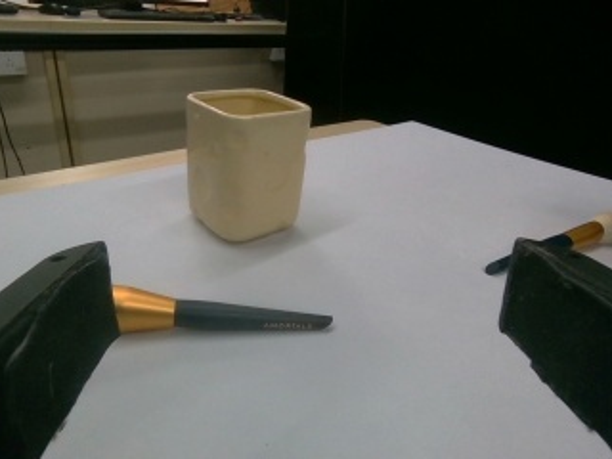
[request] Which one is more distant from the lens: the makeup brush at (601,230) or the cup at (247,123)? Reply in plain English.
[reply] The more distant is the makeup brush.
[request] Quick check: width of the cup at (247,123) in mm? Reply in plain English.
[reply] Something like 97 millimetres.
